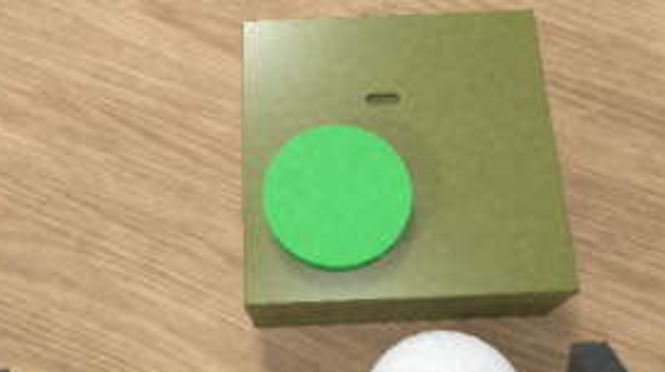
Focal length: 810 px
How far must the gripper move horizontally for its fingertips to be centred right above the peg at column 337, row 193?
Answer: around 7.3 cm
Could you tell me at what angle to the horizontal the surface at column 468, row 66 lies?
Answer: around 0 degrees
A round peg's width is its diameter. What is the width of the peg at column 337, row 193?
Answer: around 5.0 cm
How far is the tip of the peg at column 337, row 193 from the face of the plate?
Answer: around 0.9 cm
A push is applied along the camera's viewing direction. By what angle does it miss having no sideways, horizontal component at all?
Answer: around 19 degrees
